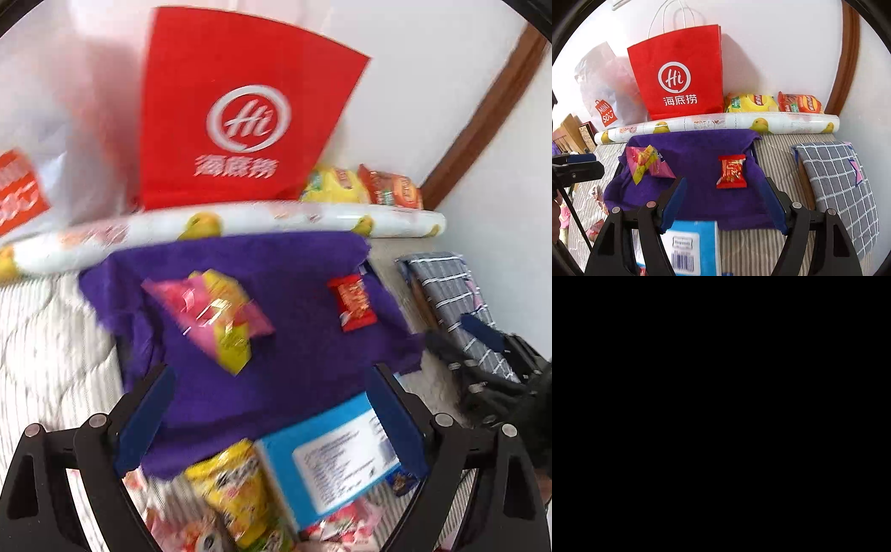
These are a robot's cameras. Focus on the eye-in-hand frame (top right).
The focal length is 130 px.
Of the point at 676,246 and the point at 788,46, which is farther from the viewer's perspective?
the point at 788,46

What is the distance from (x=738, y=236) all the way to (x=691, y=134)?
24.2 cm

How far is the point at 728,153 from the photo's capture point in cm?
29.0

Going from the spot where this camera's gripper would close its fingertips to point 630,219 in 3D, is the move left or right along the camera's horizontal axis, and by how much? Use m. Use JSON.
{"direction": "left", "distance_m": 0.062}

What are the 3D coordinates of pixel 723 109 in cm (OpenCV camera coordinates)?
(-0.2, -9.8, 35.2)

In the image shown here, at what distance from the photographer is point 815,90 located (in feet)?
1.290

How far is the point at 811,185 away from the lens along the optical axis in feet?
0.656

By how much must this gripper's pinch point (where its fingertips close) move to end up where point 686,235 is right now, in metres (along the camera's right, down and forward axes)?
(-0.050, 0.081, 0.007)

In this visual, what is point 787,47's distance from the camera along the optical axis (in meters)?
0.293

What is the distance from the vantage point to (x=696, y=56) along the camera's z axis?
0.758 feet

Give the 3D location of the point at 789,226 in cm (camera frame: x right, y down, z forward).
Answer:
(3.8, 4.7, 5.8)

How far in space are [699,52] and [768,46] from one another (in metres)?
0.229

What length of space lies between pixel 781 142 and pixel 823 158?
0.125m

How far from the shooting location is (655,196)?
0.225 metres

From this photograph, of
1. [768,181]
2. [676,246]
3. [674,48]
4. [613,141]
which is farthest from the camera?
[613,141]

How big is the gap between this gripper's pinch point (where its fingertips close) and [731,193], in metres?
0.115

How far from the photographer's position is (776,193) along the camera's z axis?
8.4 centimetres

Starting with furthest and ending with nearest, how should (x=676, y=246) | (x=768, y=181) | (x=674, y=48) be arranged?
(x=674, y=48) > (x=676, y=246) > (x=768, y=181)

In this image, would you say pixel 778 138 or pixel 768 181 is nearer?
pixel 768 181

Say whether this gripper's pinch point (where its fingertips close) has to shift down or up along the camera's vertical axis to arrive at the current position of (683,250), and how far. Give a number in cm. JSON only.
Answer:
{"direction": "down", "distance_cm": 9.8}

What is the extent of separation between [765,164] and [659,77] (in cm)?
32.6

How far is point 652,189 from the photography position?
0.236 meters

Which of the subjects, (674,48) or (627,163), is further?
(627,163)

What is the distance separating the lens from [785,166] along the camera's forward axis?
0.274 meters

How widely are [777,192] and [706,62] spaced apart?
27.9 centimetres

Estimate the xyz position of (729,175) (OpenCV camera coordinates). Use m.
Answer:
(0.010, 0.057, 0.239)

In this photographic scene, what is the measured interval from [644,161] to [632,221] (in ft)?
0.600
